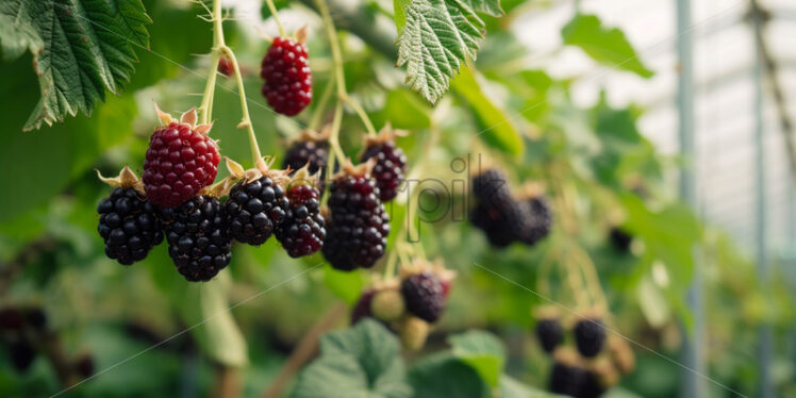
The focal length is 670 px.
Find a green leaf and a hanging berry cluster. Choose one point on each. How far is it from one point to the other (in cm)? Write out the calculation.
Green leaf: at (603, 44), depth ≈ 41.9 cm
Hanging berry cluster: at (408, 301), depth ≈ 30.6 cm
Offset across the image ≈ 19.0 cm
Depth offset = 41.9 - 30.6 = 11.3 cm
Distance = √(offset across the image² + depth offset²) = √(19.0² + 11.3²) = 22.1 cm
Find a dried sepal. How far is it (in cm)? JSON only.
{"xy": [123, 180], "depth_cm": 19.8}
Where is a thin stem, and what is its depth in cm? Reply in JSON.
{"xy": [244, 105], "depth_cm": 20.5}
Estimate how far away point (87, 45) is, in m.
0.190
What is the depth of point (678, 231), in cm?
49.5
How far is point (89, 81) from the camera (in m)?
0.190
